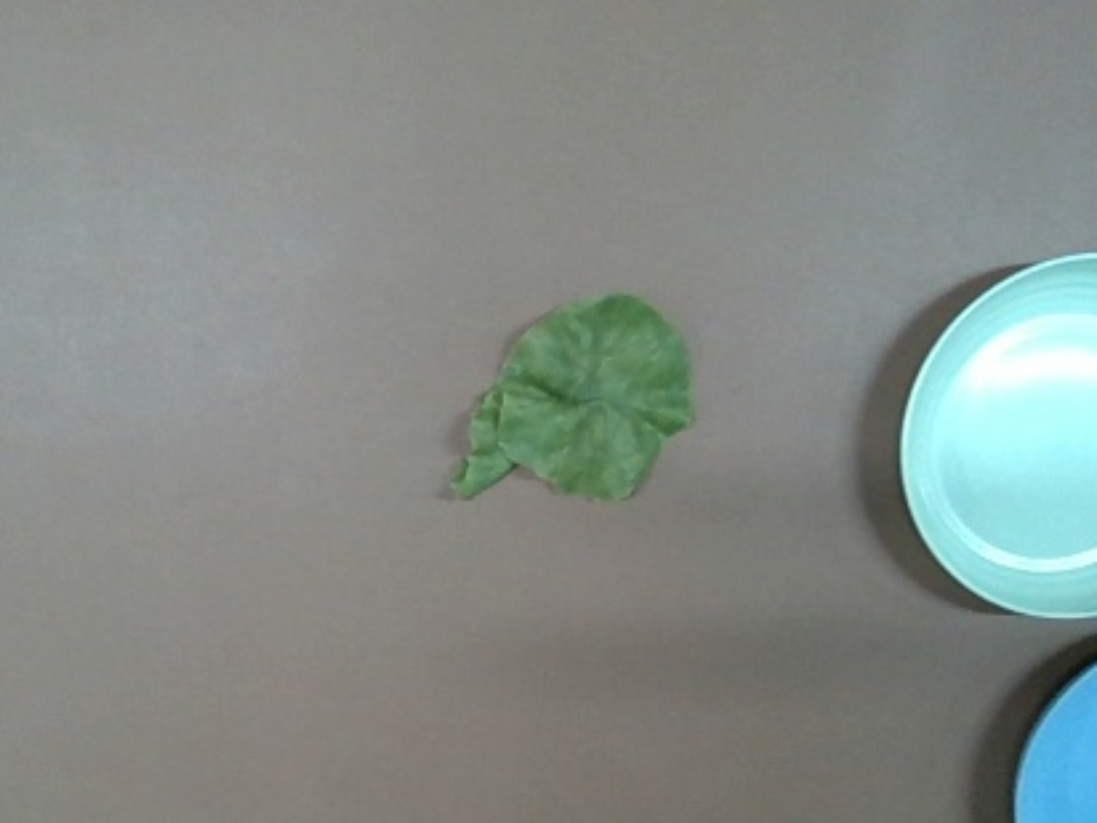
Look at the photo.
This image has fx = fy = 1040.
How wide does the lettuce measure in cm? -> 11.6
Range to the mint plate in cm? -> 57.4
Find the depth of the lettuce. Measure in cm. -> 57.2
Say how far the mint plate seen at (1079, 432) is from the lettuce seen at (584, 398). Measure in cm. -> 28.0
